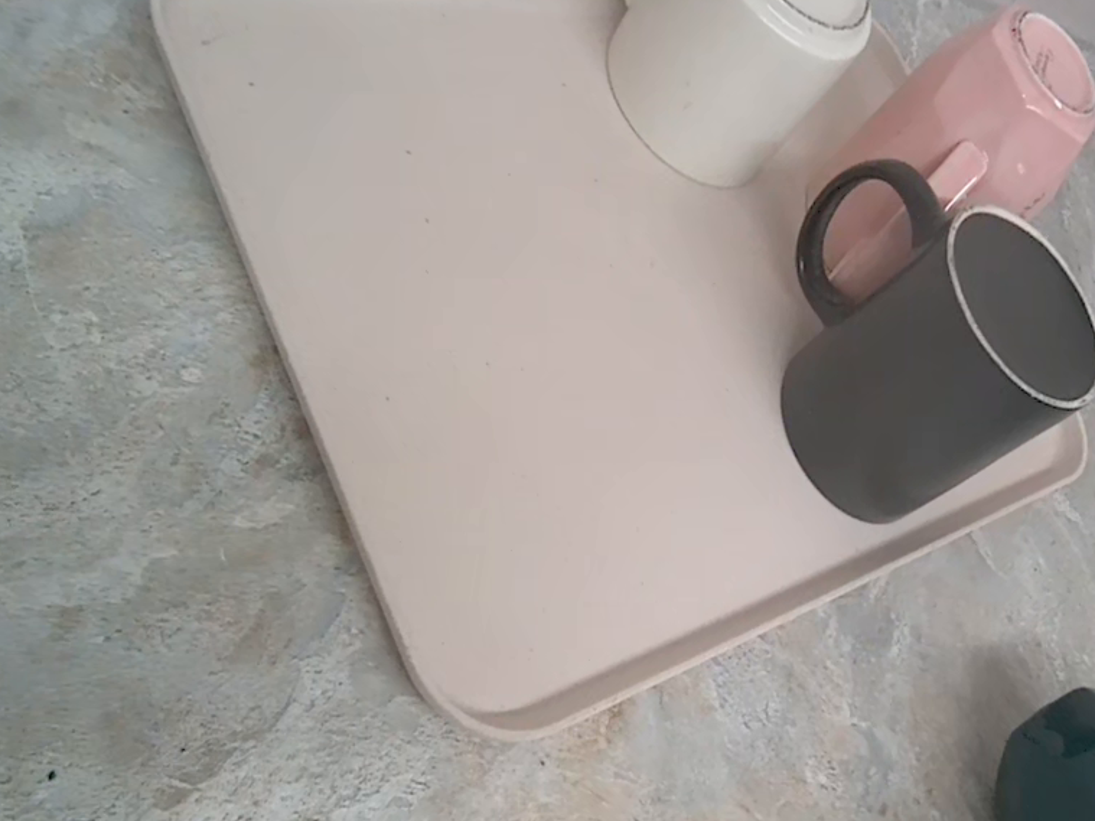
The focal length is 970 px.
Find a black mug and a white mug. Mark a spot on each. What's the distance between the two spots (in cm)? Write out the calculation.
Black mug: at (948, 368), depth ≈ 33.7 cm
White mug: at (737, 38), depth ≈ 36.6 cm
Difference in the image plane ≈ 14.2 cm
Depth difference = 36.6 − 33.7 = 2.9 cm
Distance = √(difference in the image plane² + depth difference²) = √(14.2² + 2.9²) = 14.5 cm
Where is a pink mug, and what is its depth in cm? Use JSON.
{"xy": [987, 121], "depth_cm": 38.1}
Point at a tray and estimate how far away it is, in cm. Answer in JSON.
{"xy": [535, 313], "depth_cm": 35.1}
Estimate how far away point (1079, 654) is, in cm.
45.6
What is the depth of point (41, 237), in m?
0.273
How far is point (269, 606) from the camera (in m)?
0.271
